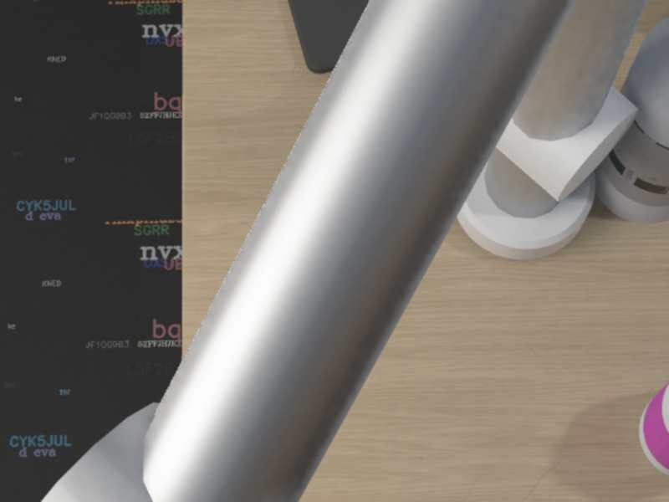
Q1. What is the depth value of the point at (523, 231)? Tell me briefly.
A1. 113.5 cm from the camera.

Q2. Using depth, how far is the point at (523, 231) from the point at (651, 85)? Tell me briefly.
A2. Somewhere around 17.4 cm.

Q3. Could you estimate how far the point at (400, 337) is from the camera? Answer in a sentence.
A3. Its depth is about 115.2 cm.

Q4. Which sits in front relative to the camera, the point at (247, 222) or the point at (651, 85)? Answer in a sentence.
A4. That would be the point at (651, 85).

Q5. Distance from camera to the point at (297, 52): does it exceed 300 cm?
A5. Nope

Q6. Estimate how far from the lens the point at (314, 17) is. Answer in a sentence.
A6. It's about 120.0 cm away.

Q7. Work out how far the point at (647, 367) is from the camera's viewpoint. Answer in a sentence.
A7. The camera is 114.7 cm from the point at (647, 367).

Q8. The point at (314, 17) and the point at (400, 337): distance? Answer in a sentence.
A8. That's roughly 23.2 cm.

